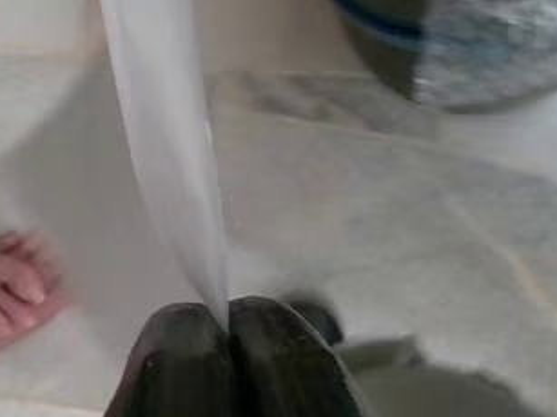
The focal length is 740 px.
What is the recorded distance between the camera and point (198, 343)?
76 millimetres

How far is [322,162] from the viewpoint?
65.5cm

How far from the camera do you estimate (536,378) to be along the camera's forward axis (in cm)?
63.4

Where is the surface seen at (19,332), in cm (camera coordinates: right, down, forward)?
(-22.8, 10.9, 61.5)

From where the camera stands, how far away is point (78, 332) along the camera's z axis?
25.03 inches

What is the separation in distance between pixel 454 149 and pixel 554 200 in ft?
0.296

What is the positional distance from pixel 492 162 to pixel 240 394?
60.9 cm

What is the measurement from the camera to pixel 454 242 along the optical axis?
0.647 meters

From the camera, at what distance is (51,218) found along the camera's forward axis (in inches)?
25.51

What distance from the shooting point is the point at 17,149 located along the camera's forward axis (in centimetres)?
65.6

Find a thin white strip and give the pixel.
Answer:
[149,57]

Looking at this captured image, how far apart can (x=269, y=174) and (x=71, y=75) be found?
203mm

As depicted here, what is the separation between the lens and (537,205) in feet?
2.127

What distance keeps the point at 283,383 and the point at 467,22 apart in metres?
0.335

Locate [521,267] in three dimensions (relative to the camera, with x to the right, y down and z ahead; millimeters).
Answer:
(199, 51, 644)
